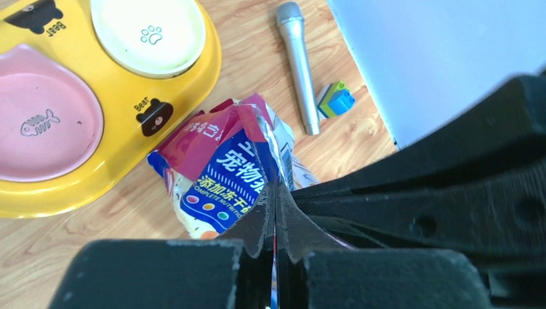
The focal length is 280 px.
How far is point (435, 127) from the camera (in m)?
0.664
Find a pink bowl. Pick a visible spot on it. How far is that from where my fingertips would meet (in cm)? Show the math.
Where the fingertips would meet: at (275, 189), depth ~ 14.9 cm
Pink bowl: at (51, 121), depth ~ 30.9 cm
Forward = object depth - fingertip depth = 30.9 - 14.9 = 16.0 cm
Right of the fingertips ~ -25.3 cm
Down from the fingertips ~ -5.7 cm
Distance = sqrt(forward**2 + right**2 + down**2) = sqrt(16.0**2 + (-25.3)**2 + (-5.7)**2) = 30.5 cm
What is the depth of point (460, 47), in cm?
52.6
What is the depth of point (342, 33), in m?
0.636
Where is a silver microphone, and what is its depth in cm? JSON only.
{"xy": [289, 13], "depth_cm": 47.0}
